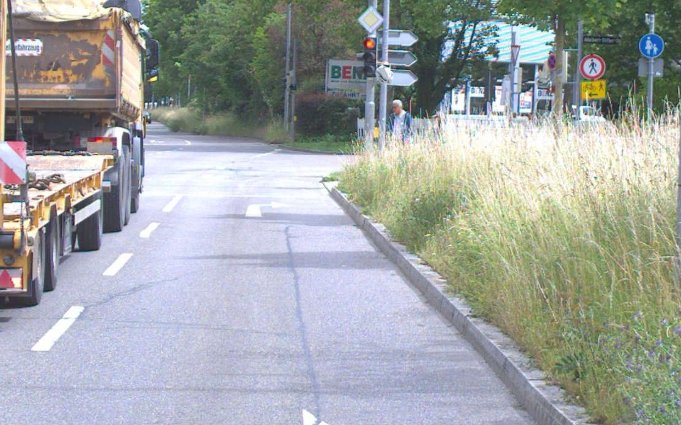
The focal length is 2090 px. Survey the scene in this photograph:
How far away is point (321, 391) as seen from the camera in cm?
1162

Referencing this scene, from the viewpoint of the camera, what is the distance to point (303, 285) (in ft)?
60.4

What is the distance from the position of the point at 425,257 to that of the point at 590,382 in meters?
9.91

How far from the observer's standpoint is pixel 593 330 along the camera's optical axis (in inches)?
397

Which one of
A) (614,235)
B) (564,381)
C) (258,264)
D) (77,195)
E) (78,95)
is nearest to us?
(564,381)

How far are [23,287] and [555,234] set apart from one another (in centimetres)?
359

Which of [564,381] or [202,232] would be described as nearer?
[564,381]

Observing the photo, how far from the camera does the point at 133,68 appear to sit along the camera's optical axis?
81.5 ft

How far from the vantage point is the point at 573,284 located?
41.1 ft

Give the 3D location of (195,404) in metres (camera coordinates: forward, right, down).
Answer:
(10.96, -0.76, 1.00)

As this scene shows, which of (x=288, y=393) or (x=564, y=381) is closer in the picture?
(x=564, y=381)

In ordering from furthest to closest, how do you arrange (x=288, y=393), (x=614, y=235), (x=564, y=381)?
(x=614, y=235) → (x=288, y=393) → (x=564, y=381)

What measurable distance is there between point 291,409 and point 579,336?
1.78 m

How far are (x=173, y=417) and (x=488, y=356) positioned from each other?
120 inches

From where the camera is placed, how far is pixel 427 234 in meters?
21.5

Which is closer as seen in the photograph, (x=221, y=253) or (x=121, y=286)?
(x=121, y=286)

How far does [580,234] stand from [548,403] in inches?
147

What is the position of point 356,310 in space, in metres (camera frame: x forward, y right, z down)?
(16.26, 0.13, 0.75)

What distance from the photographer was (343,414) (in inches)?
429

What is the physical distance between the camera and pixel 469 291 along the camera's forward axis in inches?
625

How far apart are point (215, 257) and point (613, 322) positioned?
35.0 feet

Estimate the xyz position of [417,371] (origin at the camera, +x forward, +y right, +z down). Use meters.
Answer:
(12.48, 0.45, 0.94)

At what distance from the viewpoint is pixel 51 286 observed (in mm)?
15755
